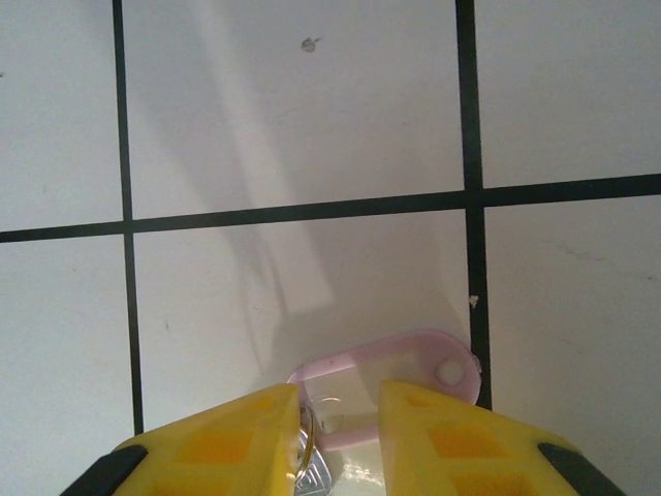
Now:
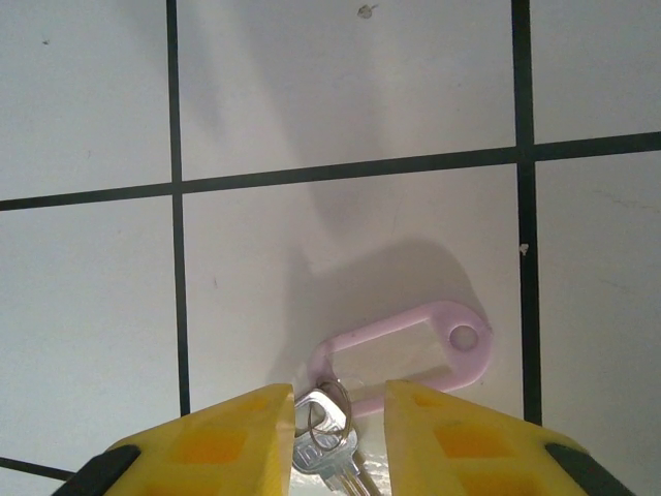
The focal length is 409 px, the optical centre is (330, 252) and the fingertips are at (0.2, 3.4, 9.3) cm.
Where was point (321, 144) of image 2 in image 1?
[271, 183]
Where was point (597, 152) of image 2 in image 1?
[547, 198]
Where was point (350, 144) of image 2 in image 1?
[299, 184]
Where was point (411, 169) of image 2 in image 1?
[360, 213]
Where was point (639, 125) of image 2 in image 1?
[590, 171]
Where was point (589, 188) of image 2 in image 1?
[540, 237]
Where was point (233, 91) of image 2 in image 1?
[182, 126]
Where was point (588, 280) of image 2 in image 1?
[540, 337]
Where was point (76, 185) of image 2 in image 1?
[30, 221]
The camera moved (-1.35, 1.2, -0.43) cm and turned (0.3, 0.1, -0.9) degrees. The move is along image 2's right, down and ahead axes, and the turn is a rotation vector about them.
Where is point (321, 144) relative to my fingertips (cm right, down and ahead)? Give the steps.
In image 1: (271, 183)
Lens distortion: small
With the camera's turn undone = (271, 183) rotated by (-0.3, -0.1, 0.9) degrees = (271, 184)
Parallax in x = 271 - 321 = -50 px
Pixels from centre = 271 - 330 = -59 px
Depth = (focal length * move right - pixels from centre * move ahead) / parallax = (409 * (-1.35) - (-59) * (-0.43)) / (-50) = (-552.15 - 25.37) / (-50) = -577.52 / (-50) = 11.6 cm
Right of the camera = (x - centre x) * depth / focal length = (321 - 330) * 11.6 / 409 = -0.3 cm
Down from the camera = (y - centre y) * depth / focal length = (144 - 252) * 11.6 / 409 = -3.1 cm
Offset = (right, down, depth) - fingertips = (-0.3, -3.1, 11.6) - (0.2, 3.4, 9.3) = (-0.5, -6.5, 2.3) cm
Between the fingers? no
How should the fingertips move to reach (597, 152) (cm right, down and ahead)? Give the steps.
In image 1: (547, 198)
Lens distortion: small
With the camera's turn undone = (547, 198) rotated by (-0.3, -0.1, 0.9) degrees = (547, 204)
Parallax in y = 204 - 152 = 52 px
Pixels from centre = 204 - 252 = -48 px
Depth = (focal length * move down - pixels from centre * move ahead) / parallax = (409 * 1.2 - (-48) * (-0.43)) / 52 = (490.8 - 20.64) / 52 = 470.16 / 52 = 9.0 cm
Right of the camera = (x - centre x) * depth / focal length = (597 - 330) * 9.0 / 409 = 5.9 cm
Down from the camera = (y - centre y) * depth / focal length = (152 - 252) * 9.0 / 409 = -2.2 cm
Offset = (right, down, depth) - fingertips = (5.9, -2.2, 9.0) - (0.2, 3.4, 9.3) = (5.7, -5.6, -0.3) cm
Between the fingers? no
